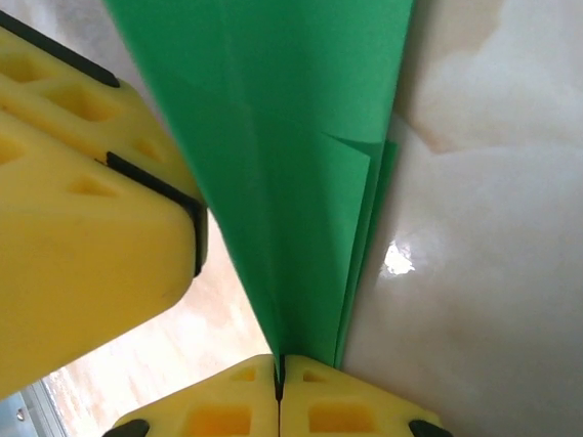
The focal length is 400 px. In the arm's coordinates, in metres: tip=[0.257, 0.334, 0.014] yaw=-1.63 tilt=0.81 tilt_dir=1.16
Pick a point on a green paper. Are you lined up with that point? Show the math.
Green paper: pixel (271, 71)
Spot straight below the gripper: (292, 370)
Offset right in the picture ≈ 0.010 m (measured in the arm's xy plane; from this camera angle, the point appears left of the landing spot)
Offset up in the picture ≈ 0.065 m
Picture right, in the arm's axes = (cos(yaw), sin(yaw)) = (cos(-1.63), sin(-1.63)) = (-0.059, -0.998)
Picture up, in the arm's axes = (-sin(yaw), cos(yaw)) = (0.998, -0.059)
Move = offset right · picture right + offset up · picture up = 0.010 · (-0.059, -0.998) + 0.065 · (0.998, -0.059) = (0.064, -0.014) m
Target = tip + move = (0.257, 0.334) + (0.064, -0.014) = (0.321, 0.320) m
Length of the move = √(0.064² + (-0.014)²) = 0.066 m
Lined up (within 0.02 m)? 0.066 ≥ 0.02, so no
